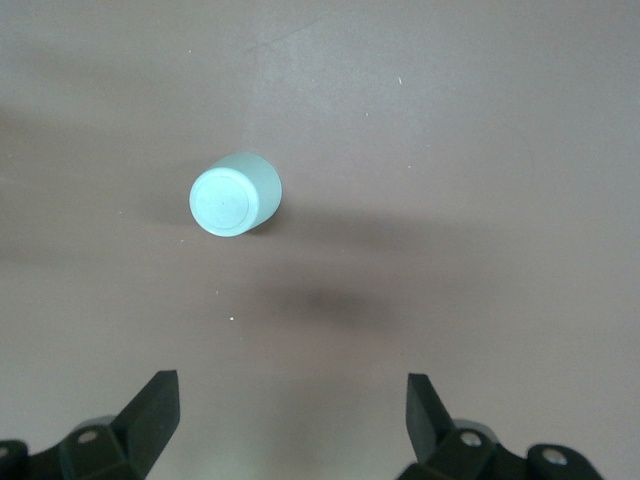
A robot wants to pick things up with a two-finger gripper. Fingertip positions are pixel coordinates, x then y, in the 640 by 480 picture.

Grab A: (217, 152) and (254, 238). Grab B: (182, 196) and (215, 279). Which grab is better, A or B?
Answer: A

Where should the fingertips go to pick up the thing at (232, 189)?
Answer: [[214, 153], [260, 234]]

